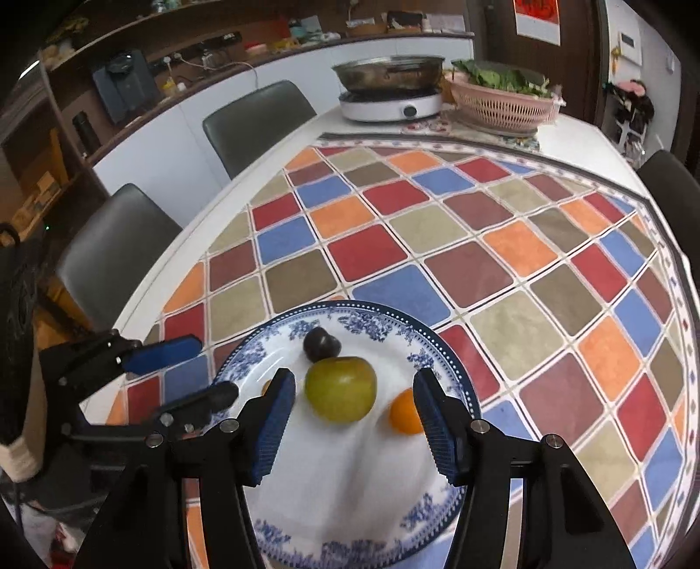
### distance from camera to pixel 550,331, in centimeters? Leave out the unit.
18.8

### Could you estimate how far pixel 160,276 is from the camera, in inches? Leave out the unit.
13.4

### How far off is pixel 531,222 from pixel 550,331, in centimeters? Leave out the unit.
14.8

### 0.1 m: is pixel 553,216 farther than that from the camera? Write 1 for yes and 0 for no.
1

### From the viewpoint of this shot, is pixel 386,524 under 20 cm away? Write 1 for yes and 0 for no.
1

